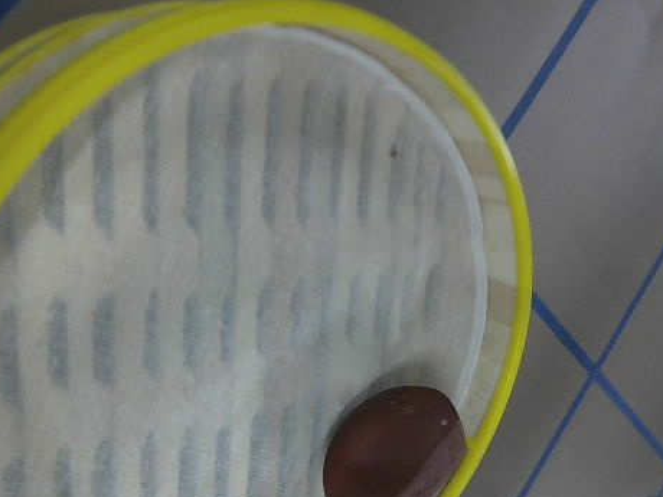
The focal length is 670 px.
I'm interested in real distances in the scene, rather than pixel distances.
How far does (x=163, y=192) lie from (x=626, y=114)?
39.1cm

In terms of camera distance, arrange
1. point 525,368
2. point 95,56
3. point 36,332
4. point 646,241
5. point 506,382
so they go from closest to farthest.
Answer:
point 95,56, point 36,332, point 506,382, point 525,368, point 646,241

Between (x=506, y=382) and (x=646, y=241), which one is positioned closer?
(x=506, y=382)

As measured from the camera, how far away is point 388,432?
277 mm

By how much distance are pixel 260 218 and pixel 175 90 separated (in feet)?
0.170

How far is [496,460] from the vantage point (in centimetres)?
49.4

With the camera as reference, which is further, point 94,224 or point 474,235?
point 474,235

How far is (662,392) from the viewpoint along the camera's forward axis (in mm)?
619

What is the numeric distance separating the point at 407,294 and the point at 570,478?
37.3 cm

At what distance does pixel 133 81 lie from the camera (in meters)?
0.204

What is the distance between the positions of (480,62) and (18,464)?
315mm

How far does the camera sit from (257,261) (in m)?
0.241

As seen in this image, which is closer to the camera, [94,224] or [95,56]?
[95,56]

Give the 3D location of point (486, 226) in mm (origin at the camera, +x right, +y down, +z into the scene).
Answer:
(65, -9, 277)

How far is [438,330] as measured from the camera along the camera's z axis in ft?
0.977

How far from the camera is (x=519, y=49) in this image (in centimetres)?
41.0

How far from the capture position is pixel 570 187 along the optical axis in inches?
18.46

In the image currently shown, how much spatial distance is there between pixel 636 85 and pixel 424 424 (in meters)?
0.338

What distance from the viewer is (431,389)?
297mm

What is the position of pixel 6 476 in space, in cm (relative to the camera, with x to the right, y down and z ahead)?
(-9.8, 6.9, 20.8)

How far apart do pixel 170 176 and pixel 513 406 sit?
0.361 m

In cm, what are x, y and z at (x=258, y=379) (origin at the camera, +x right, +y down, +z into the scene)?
(-2.7, 5.0, 25.3)

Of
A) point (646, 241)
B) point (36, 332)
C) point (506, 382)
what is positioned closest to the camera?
point (36, 332)
